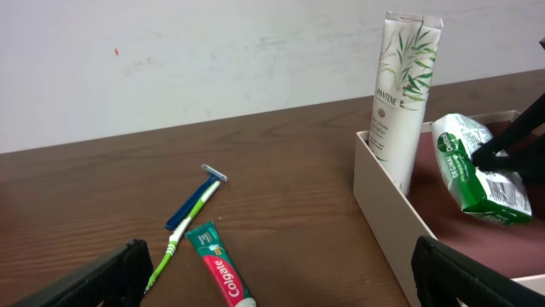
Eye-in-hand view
Question: Lateral offset direction of the green toothbrush relative to the TCP: left or right?
Options: left | right
Answer: left

Question: How far apart sideways are the gripper tips and the toothpaste tube @ 203,237, and in what direction?
Options: left: 81 millimeters | right: 81 millimeters
Answer: left: 81 millimeters

Question: how far ahead along the gripper direction is the toothpaste tube @ 203,237
Options: 265 millimeters | 169 millimeters | 108 millimeters
Answer: 169 millimeters

Question: How far forward, along the gripper's axis, is the green toothbrush from the tips of the jaws?
Options: 172 millimeters | 108 millimeters | 68 millimeters
Answer: 172 millimeters

